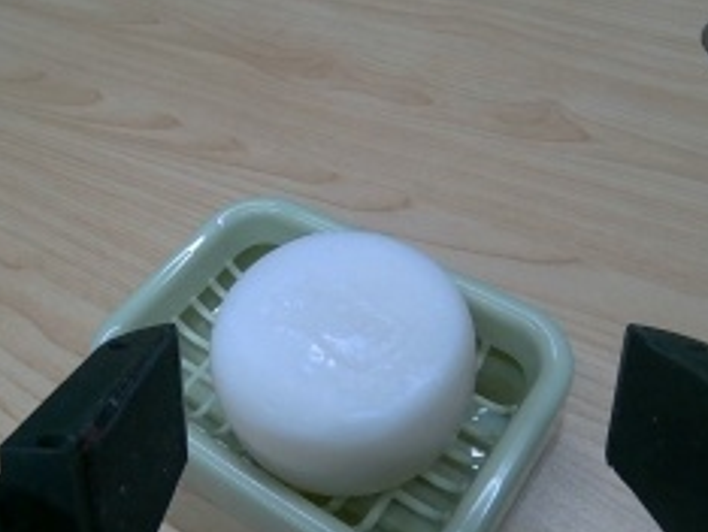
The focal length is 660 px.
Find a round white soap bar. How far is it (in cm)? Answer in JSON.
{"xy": [340, 358], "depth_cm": 15.1}
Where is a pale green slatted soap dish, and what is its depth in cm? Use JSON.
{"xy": [521, 436], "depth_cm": 15.6}
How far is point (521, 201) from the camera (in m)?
0.244
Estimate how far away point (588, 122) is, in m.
0.264
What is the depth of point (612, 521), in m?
0.175
